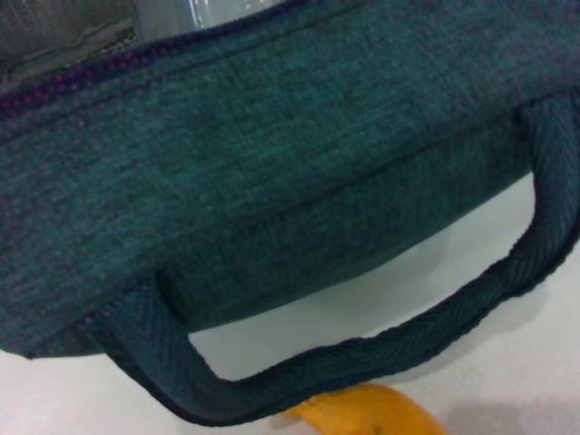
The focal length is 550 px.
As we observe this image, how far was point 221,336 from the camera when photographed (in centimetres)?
23.5

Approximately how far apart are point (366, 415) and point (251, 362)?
58 millimetres

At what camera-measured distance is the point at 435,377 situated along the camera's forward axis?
225 mm

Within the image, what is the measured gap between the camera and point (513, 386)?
22.2cm

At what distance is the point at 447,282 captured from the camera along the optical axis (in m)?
0.247

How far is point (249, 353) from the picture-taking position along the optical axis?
23.2cm

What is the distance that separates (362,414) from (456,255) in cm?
9.3

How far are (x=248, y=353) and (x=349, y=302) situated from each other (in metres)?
0.049

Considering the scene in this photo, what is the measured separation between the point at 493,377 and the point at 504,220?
0.076 metres

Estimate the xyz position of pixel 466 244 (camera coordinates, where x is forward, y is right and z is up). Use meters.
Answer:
(0.256, 0.079, -0.011)

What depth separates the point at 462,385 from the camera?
0.731ft

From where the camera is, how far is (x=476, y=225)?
0.853 ft

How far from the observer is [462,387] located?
8.76 inches

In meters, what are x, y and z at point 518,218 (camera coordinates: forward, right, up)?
(0.262, 0.106, 0.001)

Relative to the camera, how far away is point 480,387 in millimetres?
223

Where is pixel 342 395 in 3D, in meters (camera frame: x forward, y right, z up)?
(0.200, 0.017, -0.064)

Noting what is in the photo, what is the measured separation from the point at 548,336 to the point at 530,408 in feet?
0.105
